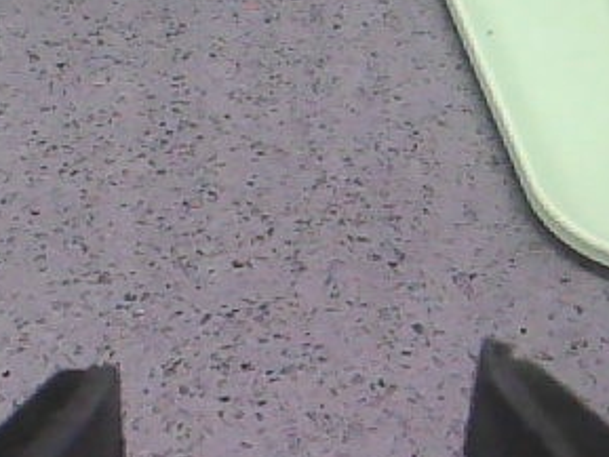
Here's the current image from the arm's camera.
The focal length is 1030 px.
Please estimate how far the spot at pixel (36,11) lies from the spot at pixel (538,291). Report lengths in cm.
19.5
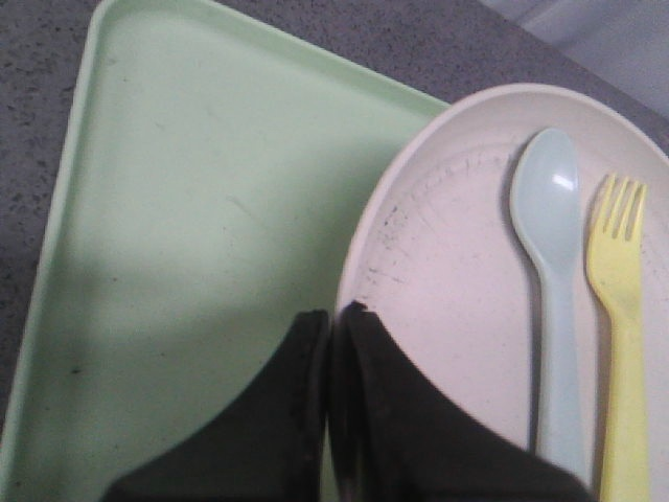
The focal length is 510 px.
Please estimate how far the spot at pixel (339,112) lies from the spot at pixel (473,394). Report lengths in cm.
14.1
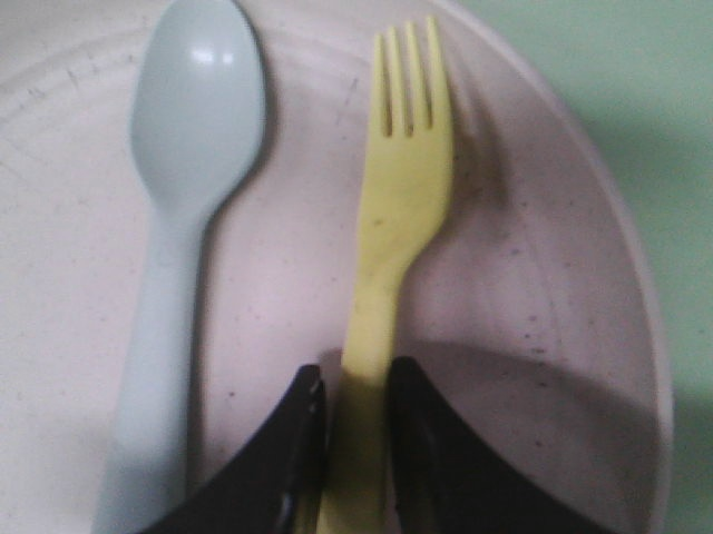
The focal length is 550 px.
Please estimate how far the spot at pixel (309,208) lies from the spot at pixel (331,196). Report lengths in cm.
0.6
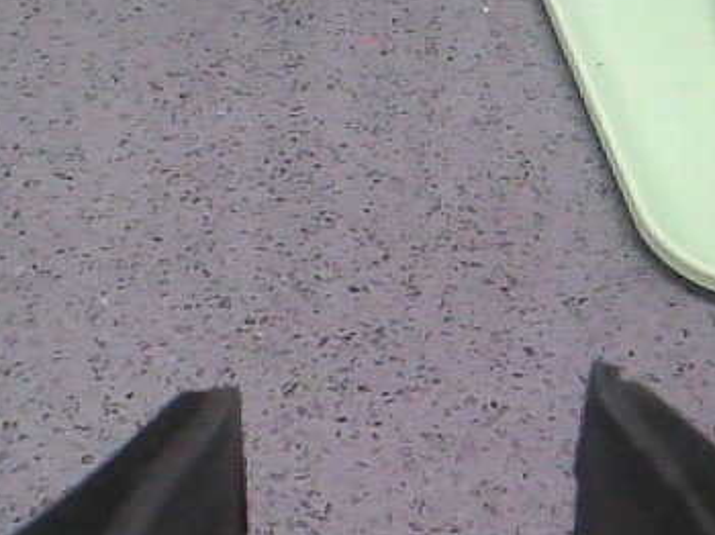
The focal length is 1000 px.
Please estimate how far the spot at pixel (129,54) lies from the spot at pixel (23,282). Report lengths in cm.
10.5
